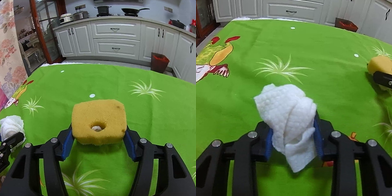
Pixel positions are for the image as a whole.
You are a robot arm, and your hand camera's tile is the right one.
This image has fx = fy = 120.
Would you mind estimating how wide the crumpled white paper towel at (x=287, y=105) is, in cm?
Answer: roughly 3.6 cm
Which of these is closer to the viewer: the crumpled white paper towel at (x=287, y=105) or the green tablecloth at (x=315, y=46)?
Answer: the crumpled white paper towel
